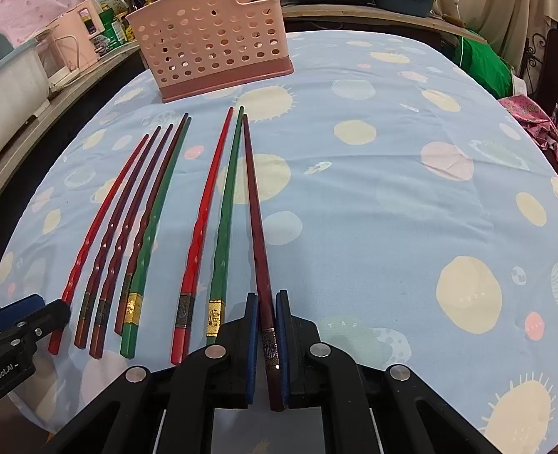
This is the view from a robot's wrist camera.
the surface at <296, 196> camera range: 165mm
extra camera distance the surface at <382, 59> compared to the surface at <216, 394>: 241mm
distance between the surface at <249, 372> and the surface at <63, 221>: 254mm
the surface at <63, 221> camera distance: 197mm
the surface at <216, 394> ↔ the surface at <296, 196> distance: 128mm
the surface at <57, 230> z-depth: 191mm
nearer item, the surface at <249, 372> vs the surface at <328, 328>: the surface at <249, 372>
